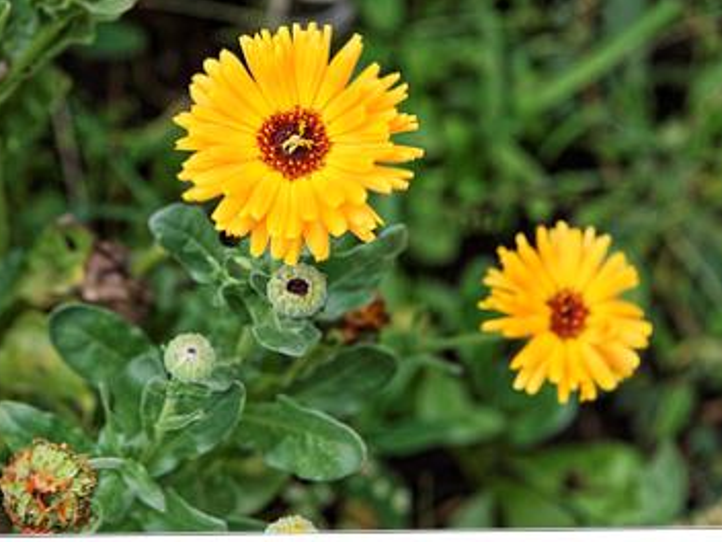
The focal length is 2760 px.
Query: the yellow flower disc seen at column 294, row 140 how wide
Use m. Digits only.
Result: 0.06
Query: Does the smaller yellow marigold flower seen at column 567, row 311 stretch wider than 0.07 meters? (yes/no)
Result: no
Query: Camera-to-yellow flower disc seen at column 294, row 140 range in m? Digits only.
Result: 0.65
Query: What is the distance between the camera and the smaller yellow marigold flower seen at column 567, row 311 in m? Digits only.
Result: 0.71
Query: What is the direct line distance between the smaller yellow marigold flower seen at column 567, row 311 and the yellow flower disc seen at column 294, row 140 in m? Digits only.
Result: 0.10
